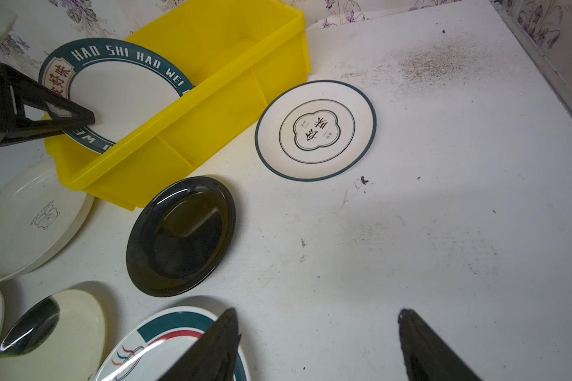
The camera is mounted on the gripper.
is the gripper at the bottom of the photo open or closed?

it's open, with its two fingers spread apart.

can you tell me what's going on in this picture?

several plates are spread over a scuffed white table, and a black gripper is by a plate with lettering on its rim at a yellow bin.

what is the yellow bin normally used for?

it's normally used for holding or carrying things.

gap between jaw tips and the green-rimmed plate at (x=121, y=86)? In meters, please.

0.399

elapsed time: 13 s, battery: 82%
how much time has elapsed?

13 s have elapsed.

